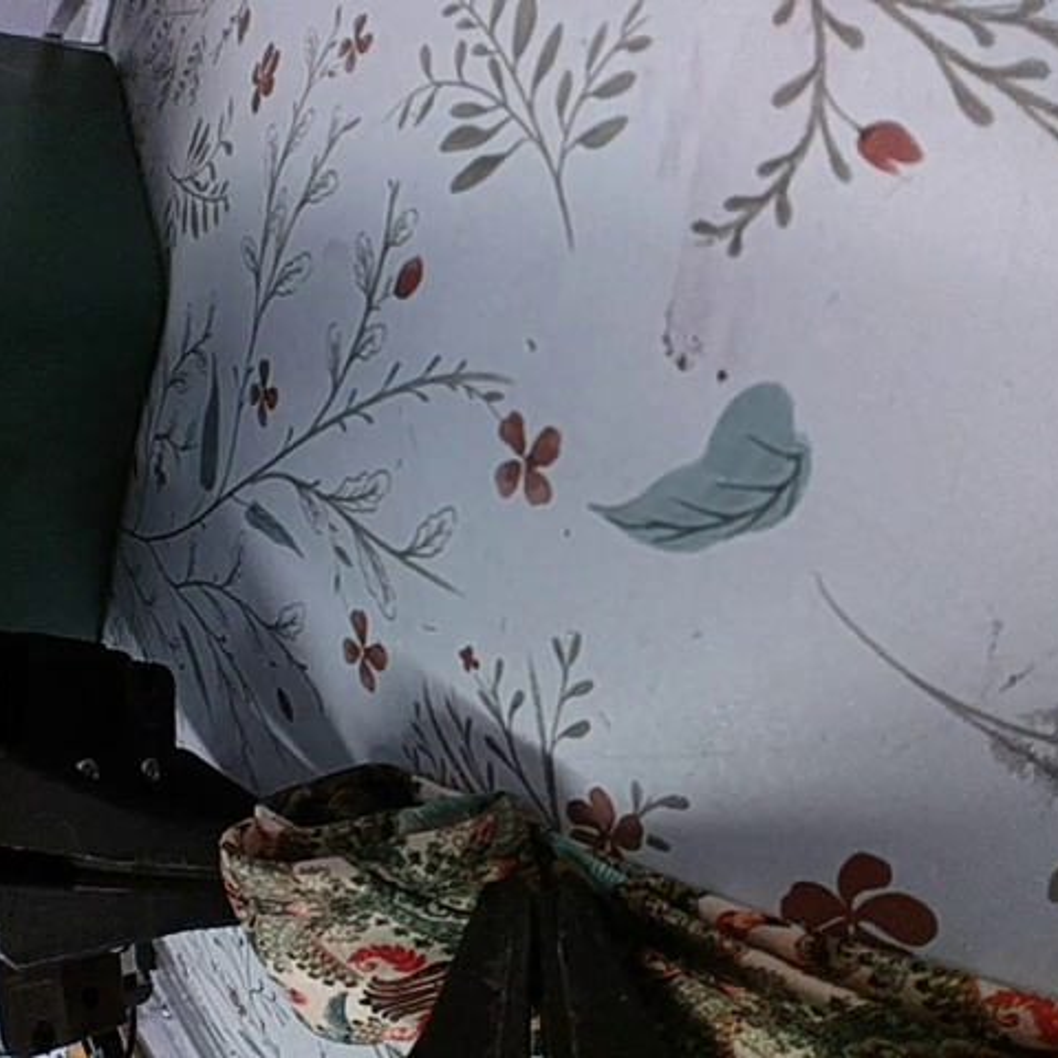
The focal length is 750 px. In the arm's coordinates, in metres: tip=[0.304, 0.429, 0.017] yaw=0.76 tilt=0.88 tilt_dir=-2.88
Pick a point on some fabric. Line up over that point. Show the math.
Fabric: at (358, 871)
Where the gripper would land: (568, 892)
Gap right in the image ≈ -0.017 m
Gap up in the image ≈ 0.005 m
Image right, in the arm's axes = (cos(yaw), sin(yaw)) = (cos(0.76), sin(0.76)) = (0.725, 0.689)
Image up, in the arm's axes = (-sin(yaw), cos(yaw)) = (-0.689, 0.725)
Move = gap right × image right + gap up × image up = -0.017 × (0.725, 0.689) + 0.005 × (-0.689, 0.725) = (-0.016, -0.008) m
New position = tip + move = (0.304, 0.429) + (-0.016, -0.008) = (0.288, 0.421) m
Length of the move = √((-0.016)² + (-0.008)²) = 0.018 m
Already lined up (within 0.02 m)? 0.018 < 0.02, so yes
